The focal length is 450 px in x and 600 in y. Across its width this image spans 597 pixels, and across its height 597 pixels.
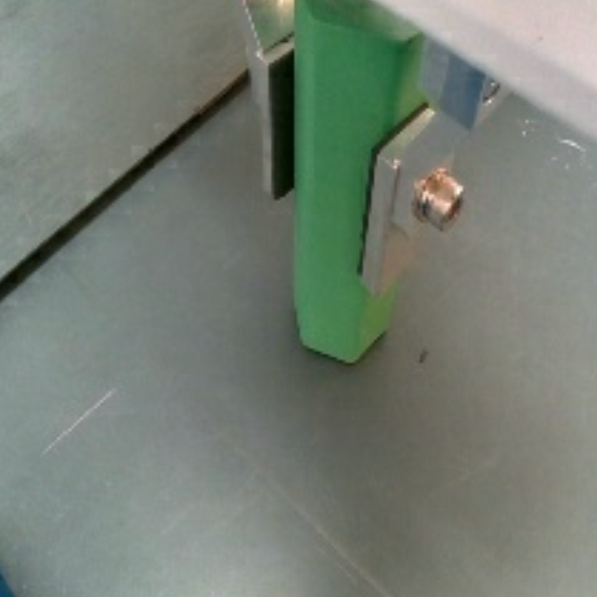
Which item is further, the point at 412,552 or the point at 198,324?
the point at 198,324

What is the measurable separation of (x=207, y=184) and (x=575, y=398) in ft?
0.602

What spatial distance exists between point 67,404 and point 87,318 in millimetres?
32

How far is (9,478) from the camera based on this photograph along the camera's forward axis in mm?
162

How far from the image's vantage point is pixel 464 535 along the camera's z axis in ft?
0.477

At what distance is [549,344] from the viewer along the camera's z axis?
18.0cm

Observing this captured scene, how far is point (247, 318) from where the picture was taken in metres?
0.192

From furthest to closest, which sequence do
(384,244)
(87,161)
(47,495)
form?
(87,161)
(47,495)
(384,244)

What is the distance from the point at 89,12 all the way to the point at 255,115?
0.301 feet

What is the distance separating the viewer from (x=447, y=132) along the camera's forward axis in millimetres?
107

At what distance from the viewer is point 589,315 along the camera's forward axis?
185 millimetres

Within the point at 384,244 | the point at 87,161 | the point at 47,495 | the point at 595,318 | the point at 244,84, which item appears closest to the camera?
the point at 384,244

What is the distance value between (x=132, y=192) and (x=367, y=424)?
15.2 centimetres

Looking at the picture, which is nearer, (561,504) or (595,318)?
(561,504)

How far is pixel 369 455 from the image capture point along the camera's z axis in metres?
0.160

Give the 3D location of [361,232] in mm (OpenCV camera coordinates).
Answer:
(20, -16, 145)

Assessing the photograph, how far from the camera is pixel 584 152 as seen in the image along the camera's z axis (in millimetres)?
236

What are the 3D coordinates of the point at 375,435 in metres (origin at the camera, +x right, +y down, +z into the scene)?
(0.028, 0.038, 0.164)

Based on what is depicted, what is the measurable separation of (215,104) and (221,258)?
0.313 feet

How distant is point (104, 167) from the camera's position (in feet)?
0.738

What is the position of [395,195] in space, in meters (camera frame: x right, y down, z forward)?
(0.027, -0.021, 0.123)

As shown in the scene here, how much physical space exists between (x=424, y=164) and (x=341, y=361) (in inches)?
3.13

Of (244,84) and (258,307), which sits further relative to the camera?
(244,84)
